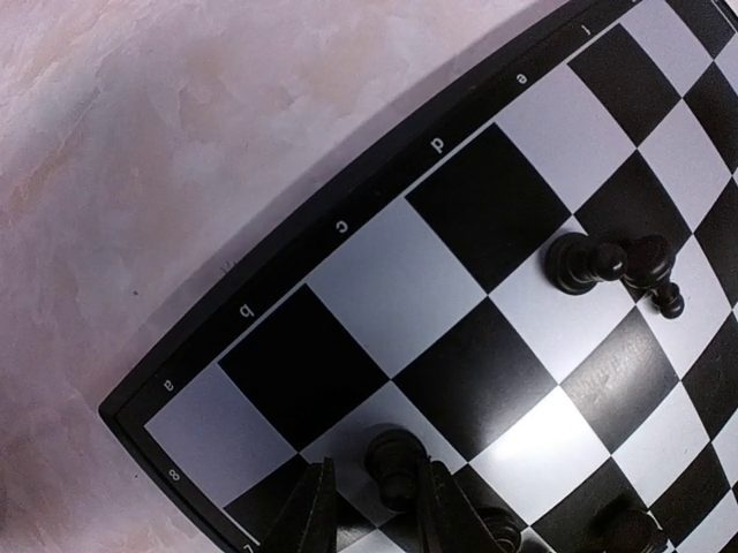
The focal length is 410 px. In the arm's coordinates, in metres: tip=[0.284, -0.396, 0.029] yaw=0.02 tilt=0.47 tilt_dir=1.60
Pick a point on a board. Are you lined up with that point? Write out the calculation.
Board: pixel (347, 289)
Where the gripper would land: (375, 478)
Error right in the picture ≈ -0.006 m
Error up in the picture ≈ 0.048 m
Picture right, in the arm's axes = (cos(yaw), sin(yaw)) = (cos(0.02), sin(0.02)) = (1.000, 0.020)
Picture up, in the arm's axes = (-sin(yaw), cos(yaw)) = (-0.020, 1.000)
Move = error right * picture right + error up * picture up = -0.006 * (1.000, 0.020) + 0.048 * (-0.020, 1.000) = (-0.007, 0.048) m
Goal = tip + move = (0.284, -0.396) + (-0.007, 0.048) = (0.277, -0.348) m
Length of the move = sqrt((-0.007)^2 + 0.048^2) = 0.049 m
Lined up (within 0.02 m)? 0.049 >= 0.02, so no
